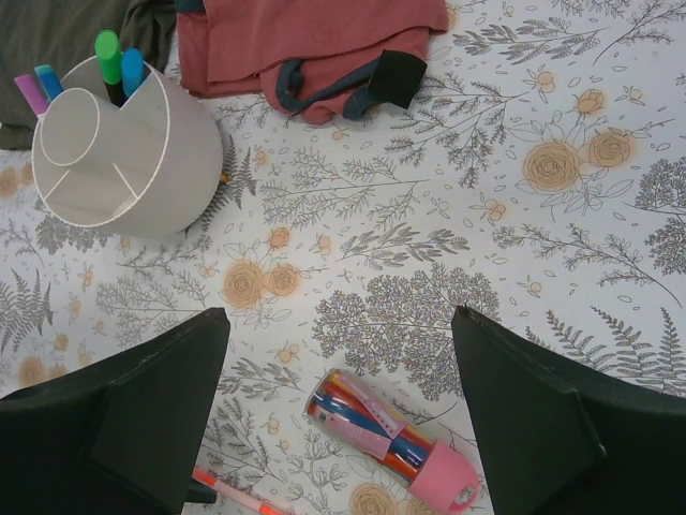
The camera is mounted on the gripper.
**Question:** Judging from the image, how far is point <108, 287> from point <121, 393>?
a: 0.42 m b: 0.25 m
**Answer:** a: 0.42 m

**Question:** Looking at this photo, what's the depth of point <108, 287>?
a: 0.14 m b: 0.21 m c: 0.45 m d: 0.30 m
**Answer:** c: 0.45 m

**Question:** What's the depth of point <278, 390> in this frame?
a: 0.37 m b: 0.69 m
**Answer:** a: 0.37 m

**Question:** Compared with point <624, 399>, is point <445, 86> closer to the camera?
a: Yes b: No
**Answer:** b: No

